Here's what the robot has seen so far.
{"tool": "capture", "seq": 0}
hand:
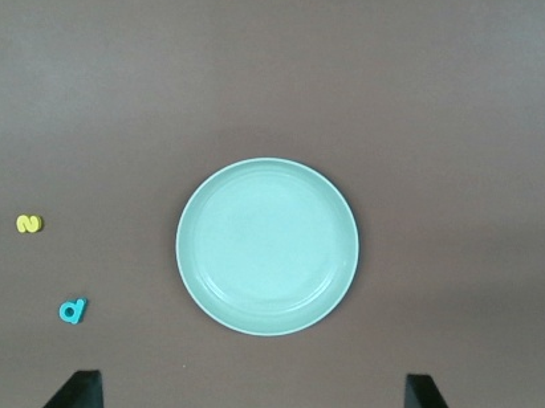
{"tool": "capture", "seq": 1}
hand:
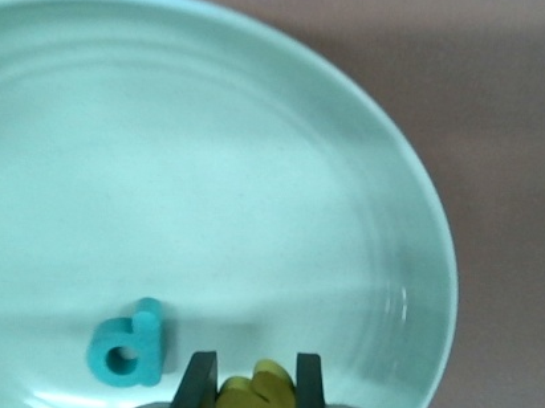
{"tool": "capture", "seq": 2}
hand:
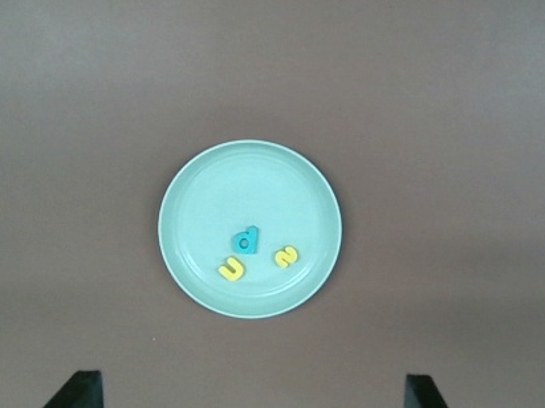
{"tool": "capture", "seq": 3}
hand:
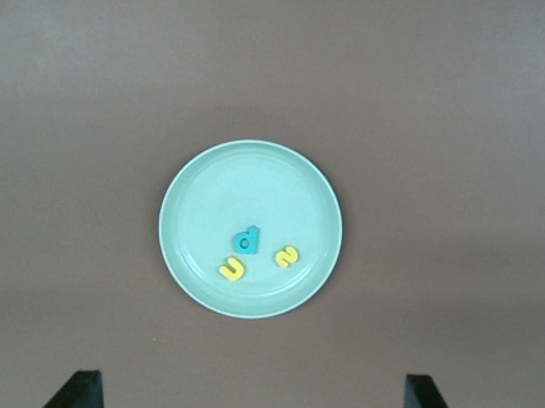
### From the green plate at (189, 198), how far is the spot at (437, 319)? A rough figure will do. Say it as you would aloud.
thirty-two centimetres

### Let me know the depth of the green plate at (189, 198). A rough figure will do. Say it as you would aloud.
fifty-seven centimetres

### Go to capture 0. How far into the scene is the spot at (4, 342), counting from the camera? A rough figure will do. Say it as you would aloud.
sixty-two centimetres

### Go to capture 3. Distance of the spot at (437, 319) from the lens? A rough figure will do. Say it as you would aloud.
fifty-nine centimetres

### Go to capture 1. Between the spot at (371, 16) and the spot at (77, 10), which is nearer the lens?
the spot at (77, 10)

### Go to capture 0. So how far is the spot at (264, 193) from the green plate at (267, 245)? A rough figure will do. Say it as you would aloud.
six centimetres

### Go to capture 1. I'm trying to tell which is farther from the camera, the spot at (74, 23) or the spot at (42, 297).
the spot at (42, 297)

